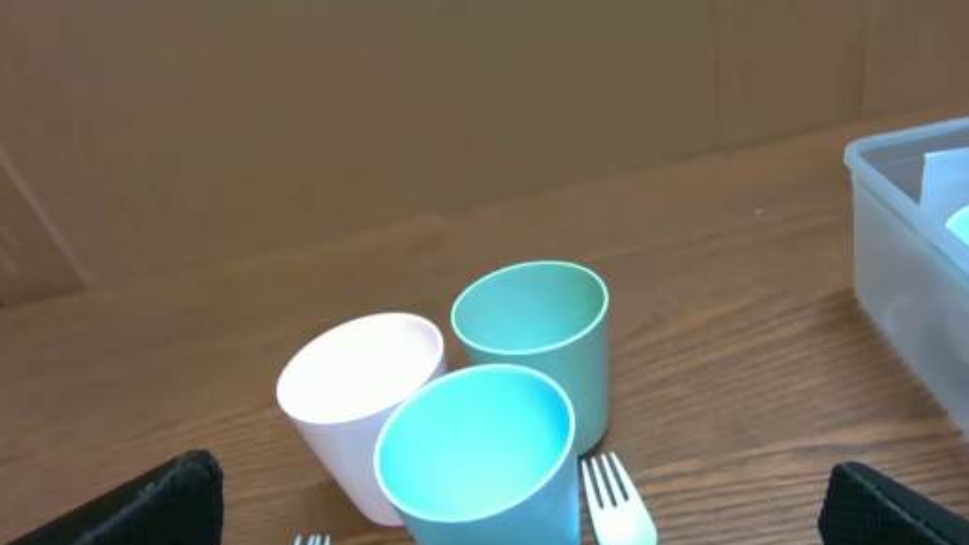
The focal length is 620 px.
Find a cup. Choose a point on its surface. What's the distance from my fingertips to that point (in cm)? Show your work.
Where the fingertips would meet: at (521, 483), depth: about 9.5 cm
Cup: at (357, 370), depth: about 30.2 cm
Ahead = object depth - fingertip depth = 30.2 - 9.5 = 20.7 cm
Right of the fingertips: about -8.3 cm
Down from the fingertips: about 1.8 cm
Distance = sqrt(ahead^2 + right^2 + down^2) = sqrt(20.7^2 + (-8.3)^2 + 1.8^2) = 22.4 cm
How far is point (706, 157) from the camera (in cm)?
60.8
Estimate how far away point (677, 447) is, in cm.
30.7
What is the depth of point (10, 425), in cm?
43.8
